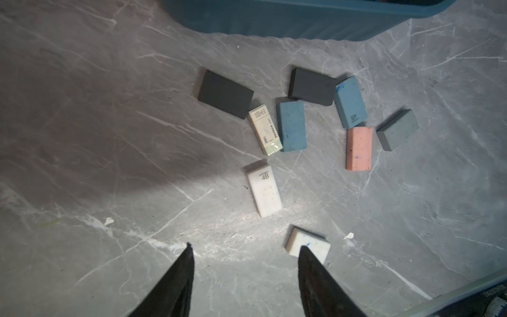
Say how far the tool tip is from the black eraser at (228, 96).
0.117 m
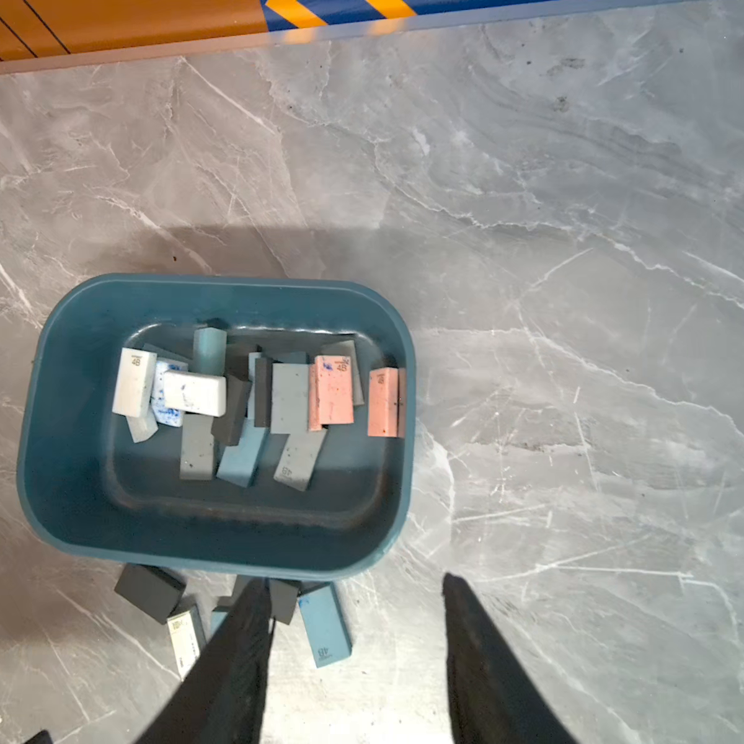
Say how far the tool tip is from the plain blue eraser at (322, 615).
0.219 m
